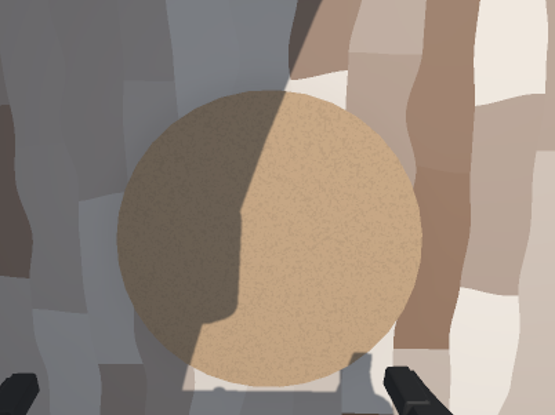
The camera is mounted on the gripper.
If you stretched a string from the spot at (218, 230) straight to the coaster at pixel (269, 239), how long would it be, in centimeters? 1.8 cm
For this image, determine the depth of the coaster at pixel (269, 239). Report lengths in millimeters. 138 mm
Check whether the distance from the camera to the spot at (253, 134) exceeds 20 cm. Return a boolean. false
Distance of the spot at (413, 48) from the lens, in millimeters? 136 mm
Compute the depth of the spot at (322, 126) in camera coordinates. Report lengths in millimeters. 134 mm
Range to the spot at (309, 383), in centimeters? 14.9 cm
